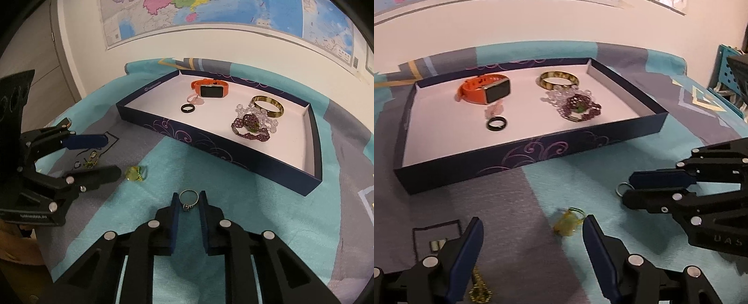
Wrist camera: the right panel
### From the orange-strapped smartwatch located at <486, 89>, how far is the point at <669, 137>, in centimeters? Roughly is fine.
About 24cm

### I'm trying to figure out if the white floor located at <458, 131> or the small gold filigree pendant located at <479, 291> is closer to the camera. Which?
The small gold filigree pendant

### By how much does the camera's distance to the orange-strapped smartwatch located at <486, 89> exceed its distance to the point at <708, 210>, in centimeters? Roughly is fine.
About 13cm

